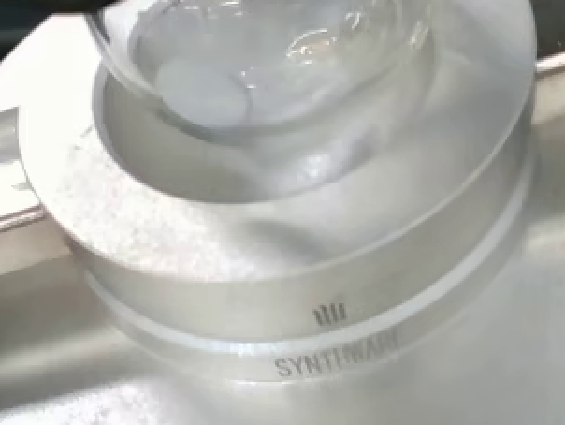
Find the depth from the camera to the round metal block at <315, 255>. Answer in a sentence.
The camera is 15.1cm from the round metal block at <315, 255>.

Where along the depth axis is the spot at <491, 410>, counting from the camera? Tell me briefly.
Depth: 16.2cm.

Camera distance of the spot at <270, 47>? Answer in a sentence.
I'd estimate 15.0cm.

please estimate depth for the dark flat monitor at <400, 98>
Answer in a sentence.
I don't see any dark flat monitor in this image.

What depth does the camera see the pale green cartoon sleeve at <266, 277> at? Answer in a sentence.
There isn't a pale green cartoon sleeve in this view.

